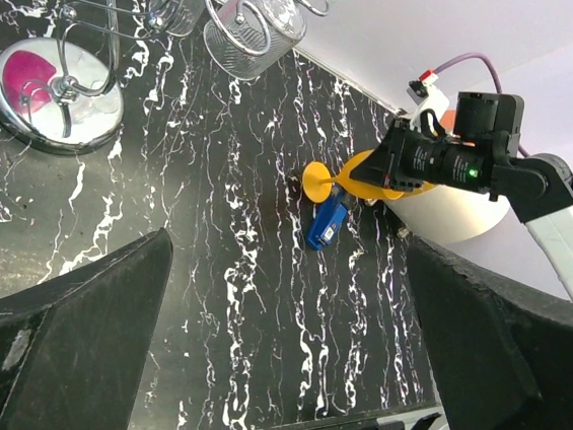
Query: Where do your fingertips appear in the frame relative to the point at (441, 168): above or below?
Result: below
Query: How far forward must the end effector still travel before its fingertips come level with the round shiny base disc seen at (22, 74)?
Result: 0.295 meters
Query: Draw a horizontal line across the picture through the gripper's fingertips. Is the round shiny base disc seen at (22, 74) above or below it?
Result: above
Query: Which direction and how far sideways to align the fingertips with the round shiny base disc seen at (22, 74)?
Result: left by 0.300 meters
